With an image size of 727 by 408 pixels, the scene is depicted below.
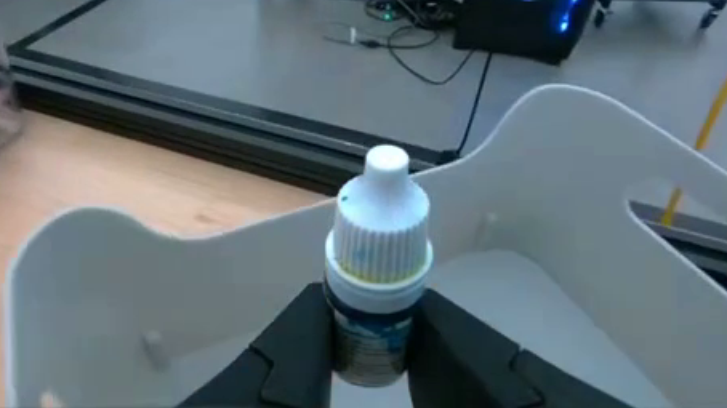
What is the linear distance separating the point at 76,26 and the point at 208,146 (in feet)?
7.434

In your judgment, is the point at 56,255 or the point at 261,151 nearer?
the point at 56,255

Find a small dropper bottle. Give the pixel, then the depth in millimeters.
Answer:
(380, 271), 83 millimeters

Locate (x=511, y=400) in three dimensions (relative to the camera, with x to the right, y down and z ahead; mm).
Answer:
(17, 23, 62)

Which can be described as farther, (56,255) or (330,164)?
(330,164)

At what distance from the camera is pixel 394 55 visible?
212.7 cm

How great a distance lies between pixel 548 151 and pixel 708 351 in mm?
81

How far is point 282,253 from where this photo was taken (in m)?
0.175

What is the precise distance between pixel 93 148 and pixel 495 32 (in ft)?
7.121

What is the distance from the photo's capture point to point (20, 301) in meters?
0.109

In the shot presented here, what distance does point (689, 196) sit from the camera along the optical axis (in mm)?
171

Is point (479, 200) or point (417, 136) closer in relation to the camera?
point (479, 200)

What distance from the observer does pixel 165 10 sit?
2260mm

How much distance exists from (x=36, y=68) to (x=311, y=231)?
0.221 metres

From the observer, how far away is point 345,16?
2.345 metres

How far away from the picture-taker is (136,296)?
0.152 metres

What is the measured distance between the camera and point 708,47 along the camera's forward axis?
2.469m

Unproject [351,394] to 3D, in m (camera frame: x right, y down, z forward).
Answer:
(-0.005, 0.068, 0.185)
